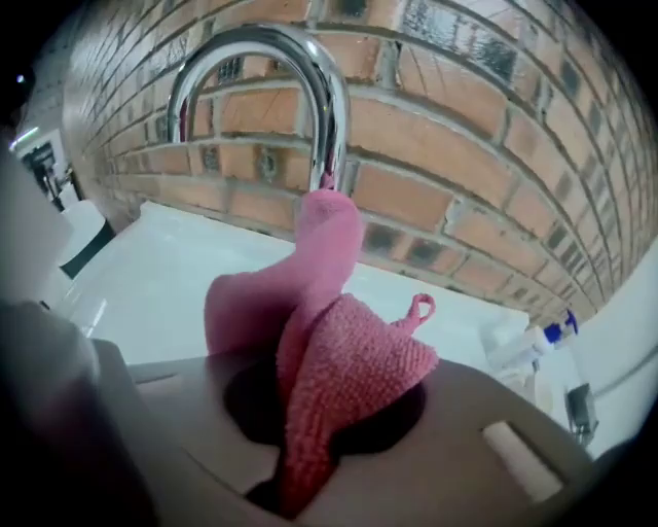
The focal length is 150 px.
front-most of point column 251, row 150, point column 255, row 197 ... point column 251, row 150
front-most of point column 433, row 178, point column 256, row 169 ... point column 433, row 178
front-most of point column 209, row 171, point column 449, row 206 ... point column 449, row 206
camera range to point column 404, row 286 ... 21.0 centimeters
